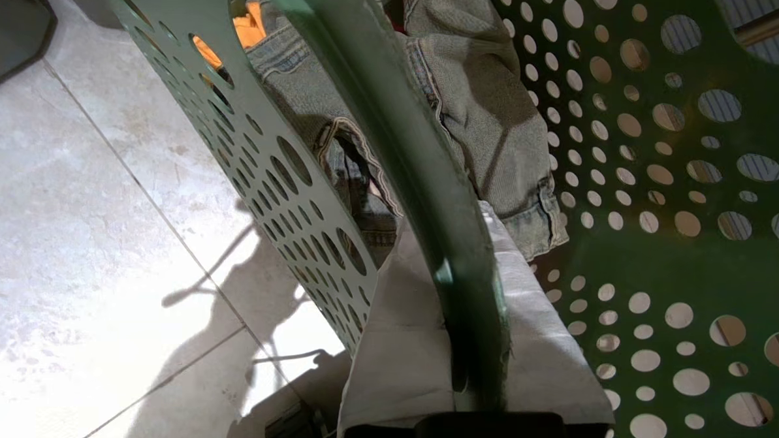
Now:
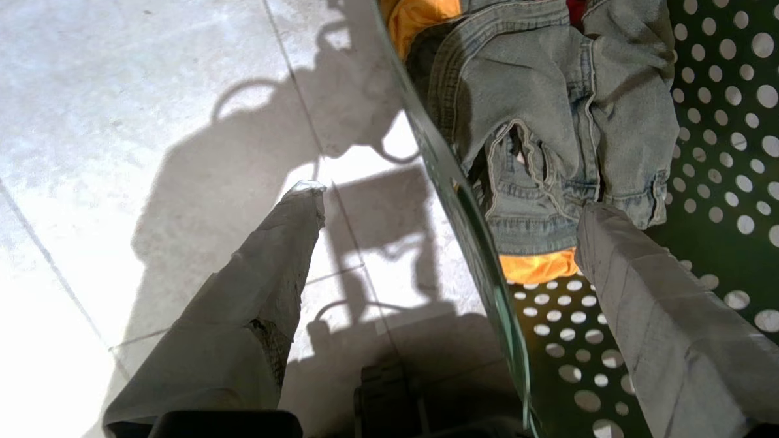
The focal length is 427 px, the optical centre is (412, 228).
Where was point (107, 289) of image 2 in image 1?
out of view
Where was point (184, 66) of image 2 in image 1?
[34, 198]
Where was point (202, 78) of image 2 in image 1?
[55, 204]
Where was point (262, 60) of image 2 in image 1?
[107, 176]
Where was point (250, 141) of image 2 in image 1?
[111, 246]
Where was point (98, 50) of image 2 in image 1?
out of view
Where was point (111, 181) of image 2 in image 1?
out of view
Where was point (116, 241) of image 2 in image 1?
out of view
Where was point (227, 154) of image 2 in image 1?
[91, 262]
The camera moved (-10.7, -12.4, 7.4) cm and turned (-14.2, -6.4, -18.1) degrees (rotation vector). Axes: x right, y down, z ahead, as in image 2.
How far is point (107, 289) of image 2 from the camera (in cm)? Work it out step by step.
Same point in image 1: out of view, so can't triangulate
Depth by eye ≈ 49.0 cm
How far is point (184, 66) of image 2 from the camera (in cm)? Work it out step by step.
Same point in image 1: (34, 198)
Lens distortion: small
With the camera's turn undone = (34, 198) rotated by (14.2, 6.4, 18.1) degrees = (129, -14)
Disparity in y = -14 − 66 = -80 px
Pixels from centre = -14 − 228 = -242 px
Depth = (focal length × move down − pixels from centre × move ahead) ÷ disparity = (427 × (-12.4) − (-242) × 7.4) ÷ (-80) = (-5294.8 − (-1790.8)) ÷ (-80) = -3504 ÷ (-80) = 43.8 cm
